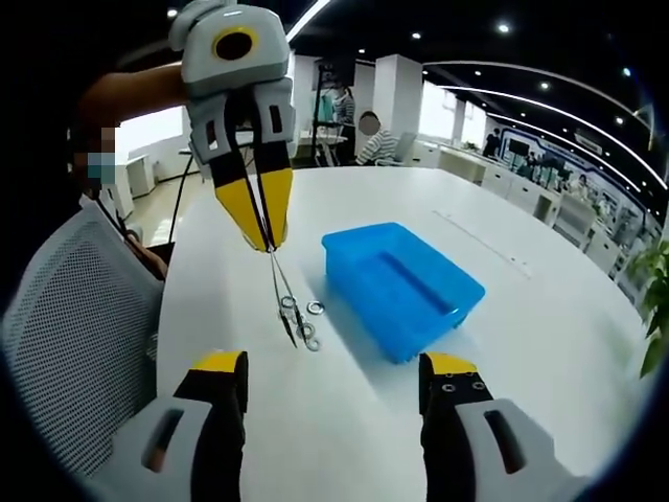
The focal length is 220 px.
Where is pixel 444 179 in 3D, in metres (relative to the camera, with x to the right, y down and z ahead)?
(0.488, -0.343, 0.867)

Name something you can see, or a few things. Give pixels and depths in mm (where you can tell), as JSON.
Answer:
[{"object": "container", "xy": [402, 283], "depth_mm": 278}, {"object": "grey mesh chair", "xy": [74, 335]}, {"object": "washers", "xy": [303, 320], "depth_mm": 223}]

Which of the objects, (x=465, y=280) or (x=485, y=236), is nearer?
(x=465, y=280)

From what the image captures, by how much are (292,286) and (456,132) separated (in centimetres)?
624.6

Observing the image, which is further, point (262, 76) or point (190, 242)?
point (190, 242)

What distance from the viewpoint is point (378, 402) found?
15.3 centimetres

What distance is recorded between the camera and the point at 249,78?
0.367 ft

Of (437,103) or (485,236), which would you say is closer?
(485,236)

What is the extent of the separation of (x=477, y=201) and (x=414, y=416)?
2.487ft

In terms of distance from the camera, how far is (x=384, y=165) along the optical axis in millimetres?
2102

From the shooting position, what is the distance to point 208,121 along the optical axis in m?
0.114

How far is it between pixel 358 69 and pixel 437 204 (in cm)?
461.0

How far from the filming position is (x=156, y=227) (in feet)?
5.952

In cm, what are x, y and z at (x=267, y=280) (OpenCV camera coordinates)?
(-8.8, 3.2, 27.0)

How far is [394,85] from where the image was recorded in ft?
10.188

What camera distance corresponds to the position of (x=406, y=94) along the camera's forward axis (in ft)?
10.810

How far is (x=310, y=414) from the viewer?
0.142m

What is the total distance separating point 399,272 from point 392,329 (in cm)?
13.3
